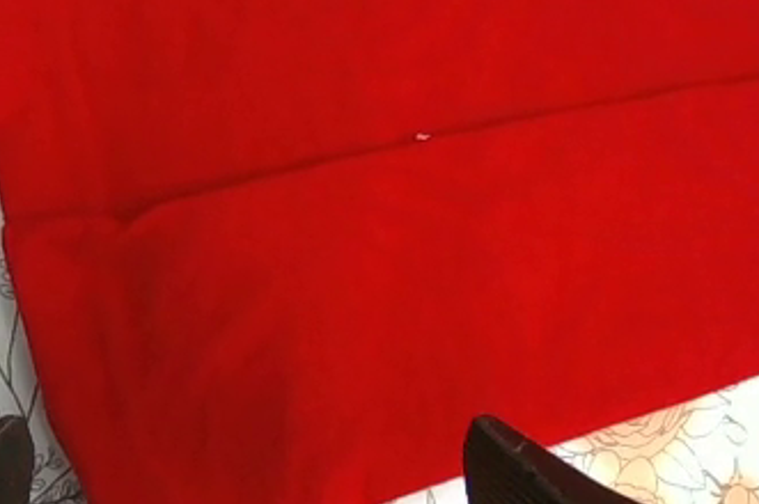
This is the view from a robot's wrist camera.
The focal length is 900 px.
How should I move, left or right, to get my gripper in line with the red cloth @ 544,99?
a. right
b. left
a. right
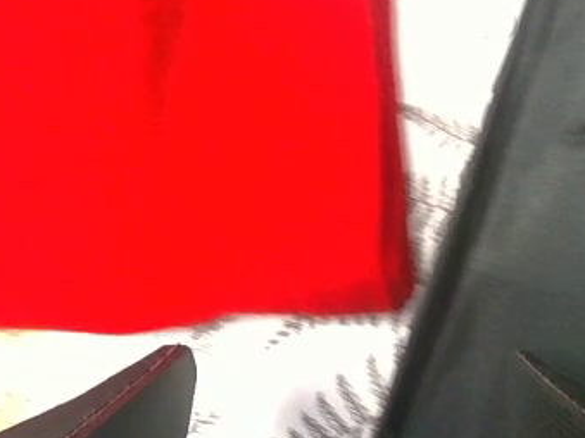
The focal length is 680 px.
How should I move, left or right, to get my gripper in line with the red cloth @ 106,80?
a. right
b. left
b. left
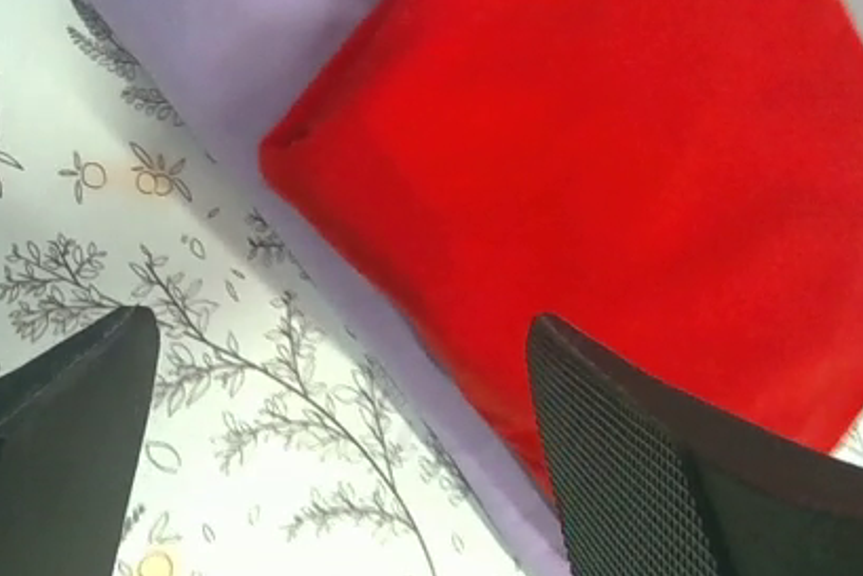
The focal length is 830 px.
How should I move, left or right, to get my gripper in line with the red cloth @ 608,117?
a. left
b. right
b. right
